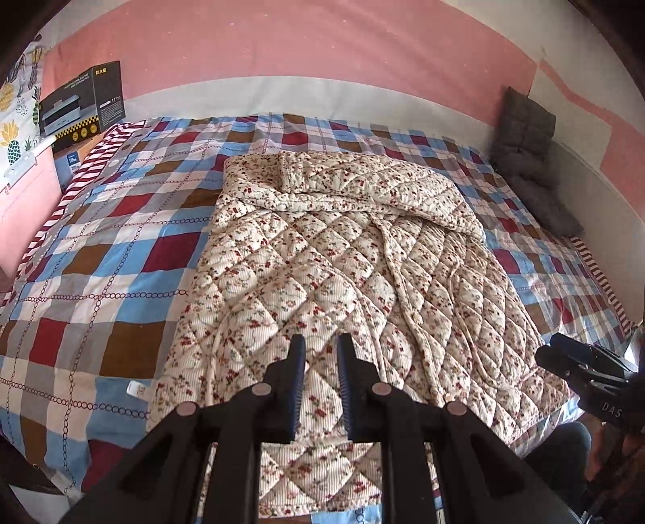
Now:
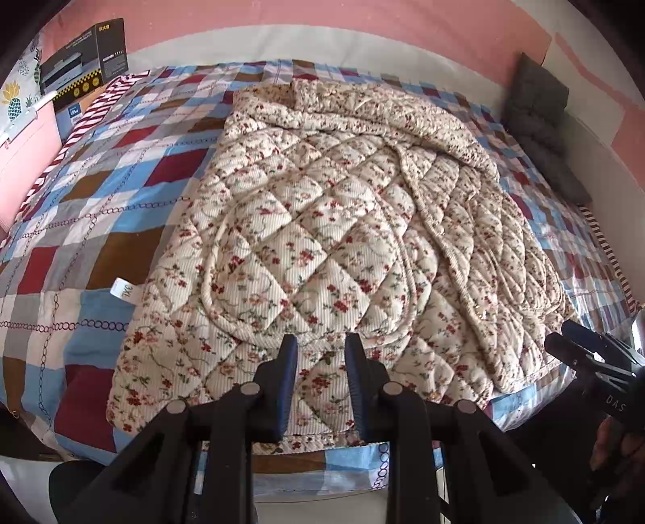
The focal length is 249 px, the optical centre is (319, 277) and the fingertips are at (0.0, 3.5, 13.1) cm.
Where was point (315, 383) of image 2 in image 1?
[300, 470]
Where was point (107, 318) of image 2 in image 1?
[124, 405]
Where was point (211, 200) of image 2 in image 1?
[205, 305]
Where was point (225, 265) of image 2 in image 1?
[223, 377]
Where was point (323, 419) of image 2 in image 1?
[307, 494]
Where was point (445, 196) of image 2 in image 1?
[427, 278]
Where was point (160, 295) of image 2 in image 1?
[171, 401]
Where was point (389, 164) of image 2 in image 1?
[373, 249]
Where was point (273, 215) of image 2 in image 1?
[261, 328]
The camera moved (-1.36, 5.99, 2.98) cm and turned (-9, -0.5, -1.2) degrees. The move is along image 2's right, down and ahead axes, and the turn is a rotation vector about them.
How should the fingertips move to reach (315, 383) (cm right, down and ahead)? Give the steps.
Same point in image 1: (300, 470)
Lens distortion: too large to triangulate
Depth ≈ 14.3 cm
Right of the camera ≈ -0.2 cm
Down from the camera ≈ 6.6 cm
Offset = (right, down, depth) - fingertips = (-0.2, 6.6, 14.3) - (0.0, 3.5, 13.1) = (-0.2, 3.1, 1.2) cm
Would the fingertips close on that exact spot? no
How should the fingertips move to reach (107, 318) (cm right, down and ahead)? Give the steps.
Same point in image 1: (124, 405)
Lens distortion: too large to triangulate
Depth ≈ 15.1 cm
Right of the camera ≈ -17.9 cm
Down from the camera ≈ 3.5 cm
Offset = (right, down, depth) - fingertips = (-17.9, 3.5, 15.1) - (0.0, 3.5, 13.1) = (-17.9, 0.0, 2.0) cm
Would the fingertips close on that exact spot? no
